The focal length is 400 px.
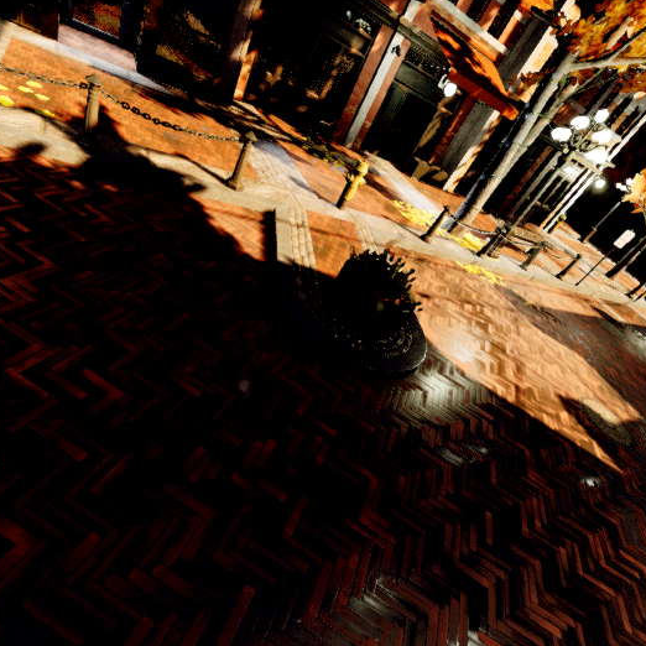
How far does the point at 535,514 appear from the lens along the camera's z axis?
13.2 ft

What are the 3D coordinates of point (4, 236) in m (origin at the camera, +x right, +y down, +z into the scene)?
(-2.92, -0.78, 3.66)

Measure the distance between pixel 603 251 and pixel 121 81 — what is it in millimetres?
26364

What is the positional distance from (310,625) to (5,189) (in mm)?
4906

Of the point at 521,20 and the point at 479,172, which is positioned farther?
the point at 479,172

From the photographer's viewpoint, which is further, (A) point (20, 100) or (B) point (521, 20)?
(B) point (521, 20)

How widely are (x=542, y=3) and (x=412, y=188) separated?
16.1ft

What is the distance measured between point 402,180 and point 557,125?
6667 mm

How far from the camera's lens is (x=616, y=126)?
622 inches

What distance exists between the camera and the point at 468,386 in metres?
5.36

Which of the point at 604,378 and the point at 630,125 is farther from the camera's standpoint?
the point at 630,125

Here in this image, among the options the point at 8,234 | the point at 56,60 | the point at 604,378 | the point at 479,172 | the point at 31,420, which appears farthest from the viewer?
the point at 479,172

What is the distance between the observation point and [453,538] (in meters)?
3.34

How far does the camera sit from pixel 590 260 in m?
18.3

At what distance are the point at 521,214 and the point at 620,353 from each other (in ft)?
13.9

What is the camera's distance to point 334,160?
10.8 metres

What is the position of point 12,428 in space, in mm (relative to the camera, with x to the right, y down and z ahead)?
(-1963, 674, 2477)

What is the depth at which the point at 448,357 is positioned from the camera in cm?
573

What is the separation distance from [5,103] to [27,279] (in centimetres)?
334

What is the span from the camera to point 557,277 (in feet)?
40.0

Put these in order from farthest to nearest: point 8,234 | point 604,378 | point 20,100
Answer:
point 604,378
point 20,100
point 8,234

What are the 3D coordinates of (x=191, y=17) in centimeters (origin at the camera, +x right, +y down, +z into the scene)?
(-270, -623, 840)

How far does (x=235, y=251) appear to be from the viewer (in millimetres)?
5279
